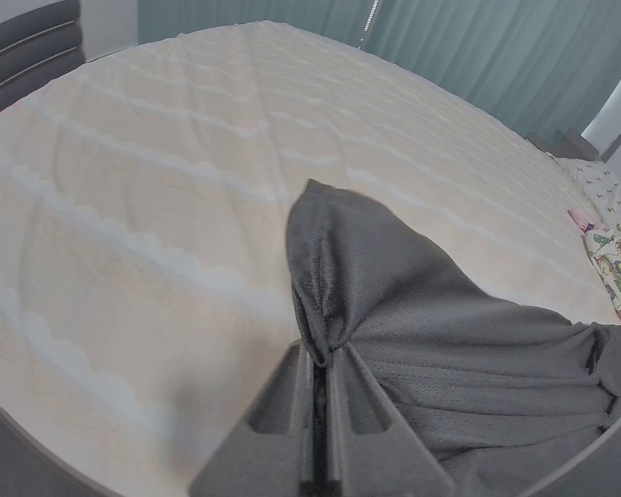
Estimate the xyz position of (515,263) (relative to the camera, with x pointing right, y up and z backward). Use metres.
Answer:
(0.233, -0.023, -0.215)

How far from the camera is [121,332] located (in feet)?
0.322

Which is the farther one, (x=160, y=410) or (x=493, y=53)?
(x=493, y=53)

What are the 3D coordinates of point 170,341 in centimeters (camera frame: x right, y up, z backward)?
(-6.9, -4.8, -10.4)

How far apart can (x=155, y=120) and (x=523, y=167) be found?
83.2 centimetres

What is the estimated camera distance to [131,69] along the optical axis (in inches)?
8.94

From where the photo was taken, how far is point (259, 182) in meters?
0.173

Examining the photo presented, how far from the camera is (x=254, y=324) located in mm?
120

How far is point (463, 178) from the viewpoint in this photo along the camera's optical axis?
0.955ft

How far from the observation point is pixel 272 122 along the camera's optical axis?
227 millimetres

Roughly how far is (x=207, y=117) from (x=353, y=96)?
0.264 m

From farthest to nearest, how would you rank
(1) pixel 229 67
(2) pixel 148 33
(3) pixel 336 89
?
(2) pixel 148 33 → (3) pixel 336 89 → (1) pixel 229 67

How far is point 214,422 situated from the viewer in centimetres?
9.1

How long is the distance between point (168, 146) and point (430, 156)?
32.5 centimetres

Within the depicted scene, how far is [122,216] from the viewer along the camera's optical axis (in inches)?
5.01

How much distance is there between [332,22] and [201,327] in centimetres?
155.6

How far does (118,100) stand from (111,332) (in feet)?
0.834

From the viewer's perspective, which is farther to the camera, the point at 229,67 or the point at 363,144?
the point at 229,67

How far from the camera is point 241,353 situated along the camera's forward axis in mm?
111

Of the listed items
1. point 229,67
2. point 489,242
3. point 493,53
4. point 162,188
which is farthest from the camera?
point 493,53

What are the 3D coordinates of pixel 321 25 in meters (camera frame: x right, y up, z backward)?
(0.053, 1.261, -0.982)

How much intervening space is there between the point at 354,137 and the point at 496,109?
157.5cm
